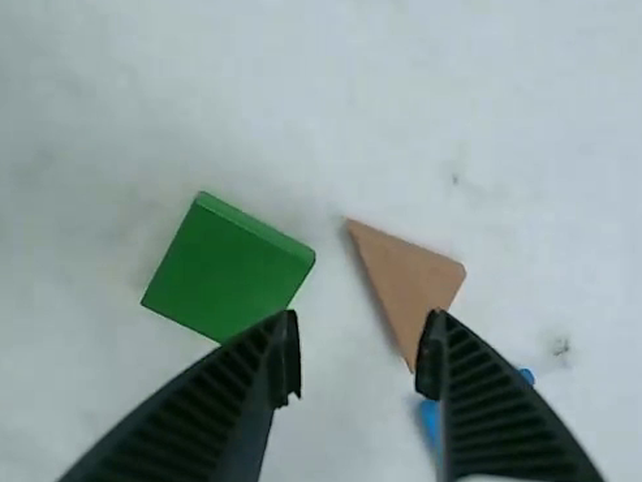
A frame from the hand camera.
How far is the surface at (64,220) from where the picture was taken? (Unit: centimeters)
16.4
Need the farther of the surface at (640,29) and the surface at (360,318) from the camera.
surface at (360,318)
Measure the surface at (146,205) to the surface at (64,220), straight line. (Unit: centimeters)
2.4
please estimate depth for the surface at (464,64)
(Unit: centimeters)
14.5
